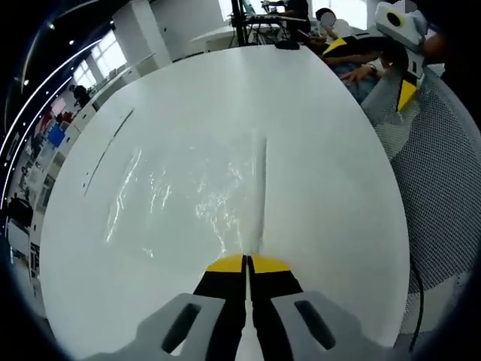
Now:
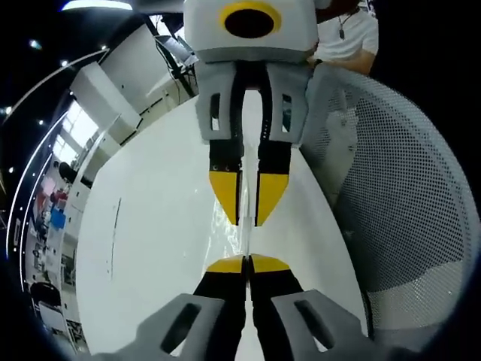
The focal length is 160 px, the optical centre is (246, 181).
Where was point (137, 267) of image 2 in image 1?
[120, 184]
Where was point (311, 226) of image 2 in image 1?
[376, 187]
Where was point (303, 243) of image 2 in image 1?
[368, 202]
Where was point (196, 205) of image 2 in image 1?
[236, 123]
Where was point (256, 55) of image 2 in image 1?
moved
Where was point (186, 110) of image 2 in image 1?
[237, 53]
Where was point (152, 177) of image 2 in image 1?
[180, 93]
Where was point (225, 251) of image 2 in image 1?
[268, 184]
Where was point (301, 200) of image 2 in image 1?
[367, 157]
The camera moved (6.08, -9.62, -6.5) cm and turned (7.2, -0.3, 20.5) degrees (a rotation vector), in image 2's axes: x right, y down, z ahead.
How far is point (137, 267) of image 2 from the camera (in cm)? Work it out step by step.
Same point in image 1: (120, 184)
Lens distortion: too large to triangulate
Depth by eye ≈ 27.3 cm
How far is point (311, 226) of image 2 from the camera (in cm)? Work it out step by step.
Same point in image 1: (376, 187)
Lens distortion: too large to triangulate
Depth by eye ≈ 21.2 cm
